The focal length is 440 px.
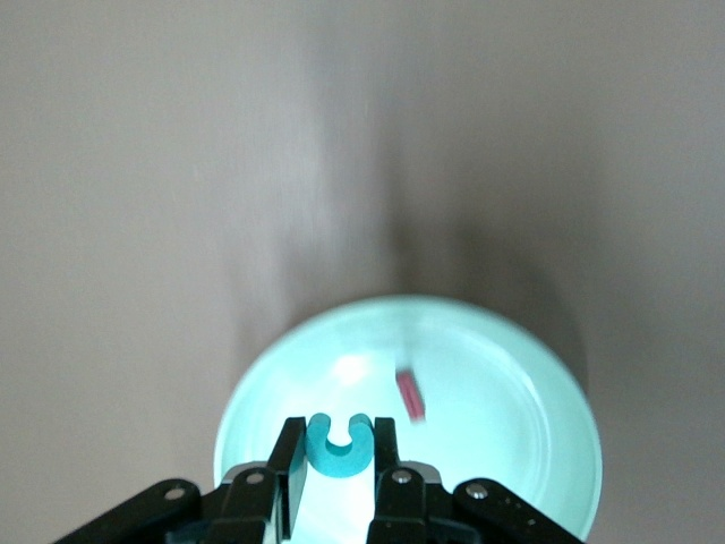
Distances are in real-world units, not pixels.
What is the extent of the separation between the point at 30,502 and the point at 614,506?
0.340 metres

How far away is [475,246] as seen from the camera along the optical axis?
22.3 centimetres

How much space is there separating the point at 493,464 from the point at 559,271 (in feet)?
0.357

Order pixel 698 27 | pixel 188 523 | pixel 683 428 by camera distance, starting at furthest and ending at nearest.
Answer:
pixel 683 428
pixel 698 27
pixel 188 523

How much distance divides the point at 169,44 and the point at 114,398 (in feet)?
0.625

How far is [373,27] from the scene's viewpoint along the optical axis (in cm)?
20.7

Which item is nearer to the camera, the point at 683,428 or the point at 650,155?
the point at 650,155

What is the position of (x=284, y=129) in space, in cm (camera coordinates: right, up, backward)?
(-4.0, 7.3, -21.7)

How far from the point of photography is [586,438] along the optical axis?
0.215 metres

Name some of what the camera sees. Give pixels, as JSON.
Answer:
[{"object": "green plate", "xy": [499, 477]}]

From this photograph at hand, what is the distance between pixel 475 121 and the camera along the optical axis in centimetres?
21.3

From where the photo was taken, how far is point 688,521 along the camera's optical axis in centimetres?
24.4

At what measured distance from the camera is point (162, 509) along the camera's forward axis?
0.102 meters

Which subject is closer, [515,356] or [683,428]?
[515,356]

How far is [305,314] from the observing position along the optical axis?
0.765 ft

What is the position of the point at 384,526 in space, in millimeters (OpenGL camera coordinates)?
(4, -52, -91)

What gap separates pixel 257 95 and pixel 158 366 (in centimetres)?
15.4

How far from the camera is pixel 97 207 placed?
228mm
